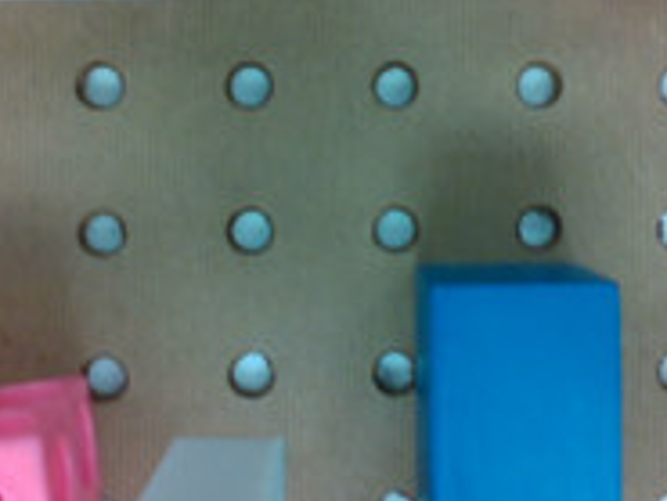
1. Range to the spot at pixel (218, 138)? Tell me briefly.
Depth: 18.5 centimetres.
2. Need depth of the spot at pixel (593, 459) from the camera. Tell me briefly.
Depth: 16.4 centimetres.
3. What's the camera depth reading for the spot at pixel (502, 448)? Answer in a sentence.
I'd say 16.3 centimetres.
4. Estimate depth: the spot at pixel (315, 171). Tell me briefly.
18.7 centimetres or so.
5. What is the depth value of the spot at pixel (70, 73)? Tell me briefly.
About 18.3 centimetres from the camera.
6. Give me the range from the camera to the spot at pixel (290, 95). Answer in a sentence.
The camera is 18.5 centimetres from the spot at pixel (290, 95).
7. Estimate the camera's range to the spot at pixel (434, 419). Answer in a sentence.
The spot at pixel (434, 419) sits about 16.4 centimetres away.
